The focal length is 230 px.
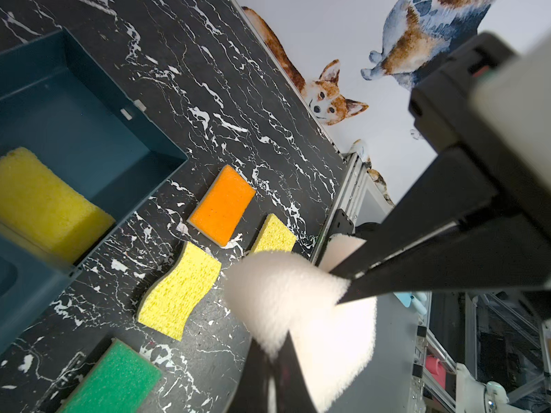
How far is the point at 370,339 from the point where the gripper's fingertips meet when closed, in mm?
53

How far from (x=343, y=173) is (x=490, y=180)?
0.59m

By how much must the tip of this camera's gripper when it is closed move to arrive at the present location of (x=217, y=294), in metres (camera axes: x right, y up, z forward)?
(-0.091, -0.083, 0.275)

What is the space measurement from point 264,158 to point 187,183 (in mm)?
171

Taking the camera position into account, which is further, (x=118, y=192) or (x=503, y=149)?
(x=118, y=192)

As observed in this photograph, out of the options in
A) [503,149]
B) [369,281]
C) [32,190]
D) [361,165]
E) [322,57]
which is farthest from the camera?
[361,165]

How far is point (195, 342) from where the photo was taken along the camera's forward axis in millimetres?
339

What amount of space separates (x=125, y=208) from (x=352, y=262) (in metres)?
0.31

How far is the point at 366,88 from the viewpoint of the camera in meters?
0.57

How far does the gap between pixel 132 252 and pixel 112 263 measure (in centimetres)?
2.4

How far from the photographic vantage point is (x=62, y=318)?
0.836 feet

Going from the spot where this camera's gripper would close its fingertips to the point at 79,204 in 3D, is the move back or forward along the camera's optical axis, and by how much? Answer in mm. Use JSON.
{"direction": "forward", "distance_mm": 162}

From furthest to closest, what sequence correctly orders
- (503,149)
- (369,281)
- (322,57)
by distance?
1. (322,57)
2. (369,281)
3. (503,149)

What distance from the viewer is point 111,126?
30.7 centimetres

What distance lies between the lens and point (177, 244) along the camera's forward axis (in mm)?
342

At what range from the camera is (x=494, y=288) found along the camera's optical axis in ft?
0.22

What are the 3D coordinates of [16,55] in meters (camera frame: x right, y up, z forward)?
(-0.260, 0.142, 0.224)

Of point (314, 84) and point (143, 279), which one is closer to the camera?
point (143, 279)

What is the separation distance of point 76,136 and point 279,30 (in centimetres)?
50.4

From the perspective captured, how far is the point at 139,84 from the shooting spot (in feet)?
1.13

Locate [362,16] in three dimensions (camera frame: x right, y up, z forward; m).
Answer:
(0.181, 0.371, 0.477)

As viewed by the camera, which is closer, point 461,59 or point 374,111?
point 461,59

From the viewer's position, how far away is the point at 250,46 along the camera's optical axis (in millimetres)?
500

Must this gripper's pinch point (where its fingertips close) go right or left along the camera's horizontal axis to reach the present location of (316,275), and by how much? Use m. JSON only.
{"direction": "right", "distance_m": 0.019}

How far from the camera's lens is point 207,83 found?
419 millimetres

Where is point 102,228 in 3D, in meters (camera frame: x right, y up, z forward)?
(-0.205, -0.024, 0.270)

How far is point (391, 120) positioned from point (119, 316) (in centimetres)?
67.1
